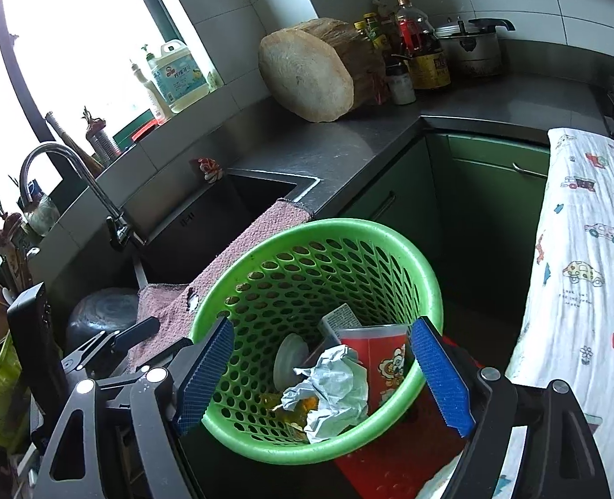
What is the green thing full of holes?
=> a plastic basket
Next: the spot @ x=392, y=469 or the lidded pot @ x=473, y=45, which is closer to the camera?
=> the spot @ x=392, y=469
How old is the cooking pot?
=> I can't tell its age from the photo.
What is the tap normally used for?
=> running water into the sink
